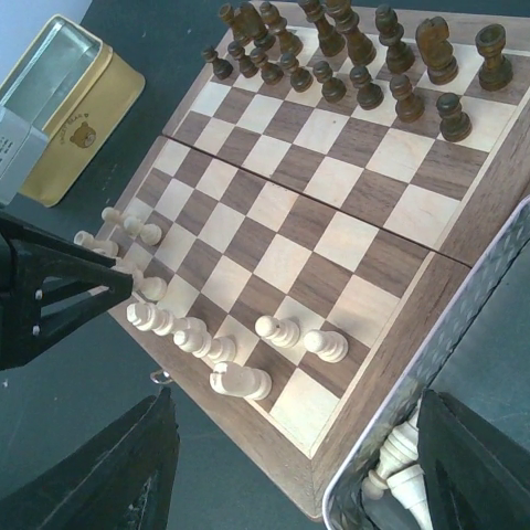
Centering the claw on the opposing chessmen seen at [433, 32] means moving it 71 mm right and 84 mm up.
The horizontal offset in the image from the tool tip to the light tan pawn seen at [231, 380] is 31 mm left.
